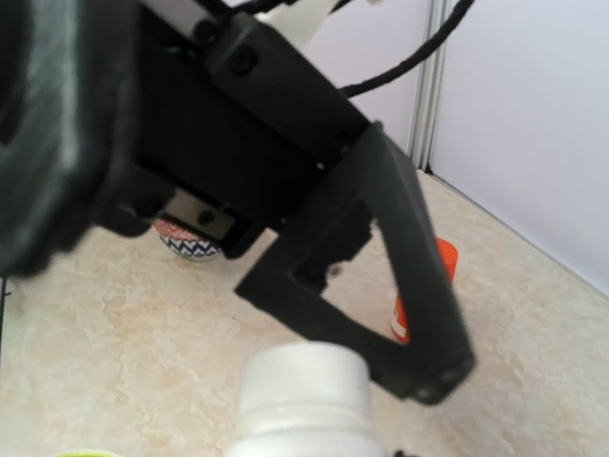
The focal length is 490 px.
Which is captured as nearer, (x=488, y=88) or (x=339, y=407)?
(x=339, y=407)

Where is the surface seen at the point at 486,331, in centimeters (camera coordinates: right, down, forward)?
(21.1, 11.6, 52.0)

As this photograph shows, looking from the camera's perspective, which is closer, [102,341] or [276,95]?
[276,95]

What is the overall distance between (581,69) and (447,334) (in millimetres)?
643

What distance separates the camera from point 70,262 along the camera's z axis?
60.5 cm

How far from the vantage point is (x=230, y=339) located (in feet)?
1.644

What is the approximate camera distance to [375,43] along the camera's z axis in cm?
79.3

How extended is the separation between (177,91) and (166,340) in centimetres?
41.8

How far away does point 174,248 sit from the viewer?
58.2 cm

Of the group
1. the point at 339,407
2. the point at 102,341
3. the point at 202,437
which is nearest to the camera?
the point at 339,407

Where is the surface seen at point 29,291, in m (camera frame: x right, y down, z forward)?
(-0.332, 0.077, 0.548)

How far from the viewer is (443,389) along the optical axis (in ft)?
0.323

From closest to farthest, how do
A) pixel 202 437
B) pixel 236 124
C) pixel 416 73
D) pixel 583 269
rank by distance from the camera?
pixel 236 124, pixel 202 437, pixel 583 269, pixel 416 73

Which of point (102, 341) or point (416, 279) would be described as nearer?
point (416, 279)

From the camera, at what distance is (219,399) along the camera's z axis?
432 millimetres

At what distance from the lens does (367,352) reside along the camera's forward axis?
113 mm

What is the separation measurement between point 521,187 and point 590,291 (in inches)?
8.22

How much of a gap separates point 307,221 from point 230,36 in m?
0.058

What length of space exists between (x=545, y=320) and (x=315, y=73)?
1.719 ft

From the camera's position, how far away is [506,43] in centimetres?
69.3

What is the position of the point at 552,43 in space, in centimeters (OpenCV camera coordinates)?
(35.9, -26.3, 61.8)

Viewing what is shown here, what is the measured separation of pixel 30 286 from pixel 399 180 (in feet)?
1.866

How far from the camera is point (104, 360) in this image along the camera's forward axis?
1.522ft
